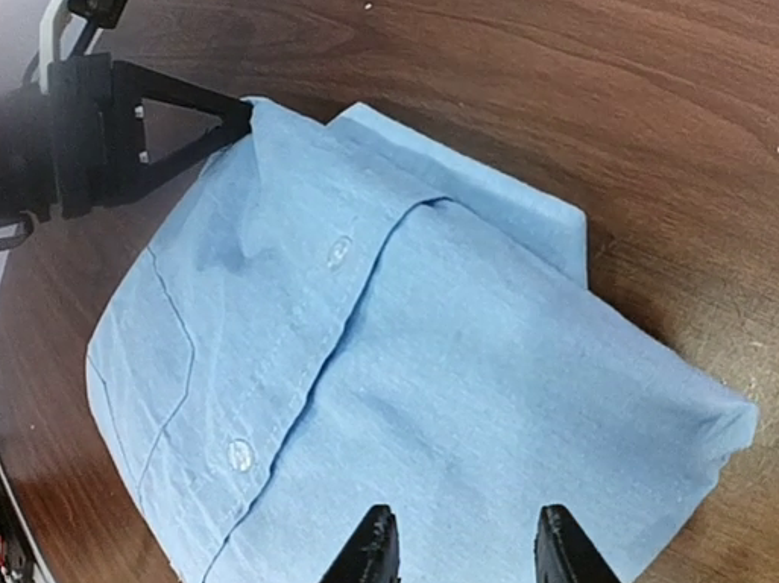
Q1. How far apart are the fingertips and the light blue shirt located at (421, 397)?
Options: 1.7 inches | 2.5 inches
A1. 2.5 inches

